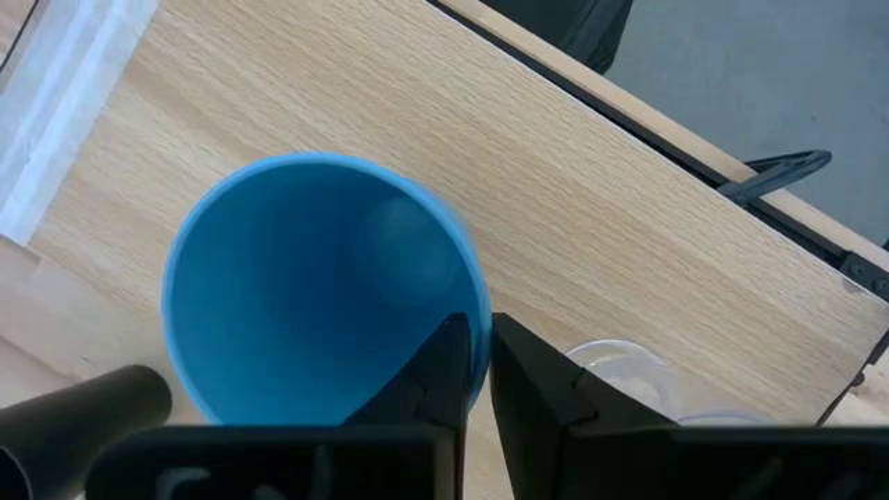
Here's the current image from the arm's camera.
Input: How long is a straight line from the fingertips to the blue cup?
A. 2.5 inches
B. 4.5 inches
Output: A. 2.5 inches
